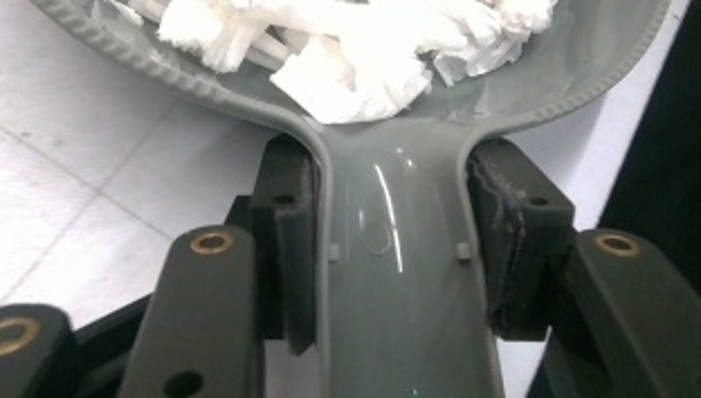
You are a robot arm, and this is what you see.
How far away from the viewer does the spot at (212, 3) sit? Tell me briefly.
11.3 centimetres.
Straight-line distance, the spot at (612, 257) to the spot at (335, 342)? Tell me briefly.
Somewhere around 4.6 centimetres.
Determine the additional camera distance of the spot at (684, 214) over the spot at (612, 257). Tell me briefly.
Approximately 17.0 centimetres.
Which one is deeper in the image, the spot at (457, 261) or the spot at (592, 147)? Tell me briefly.
The spot at (592, 147) is more distant.
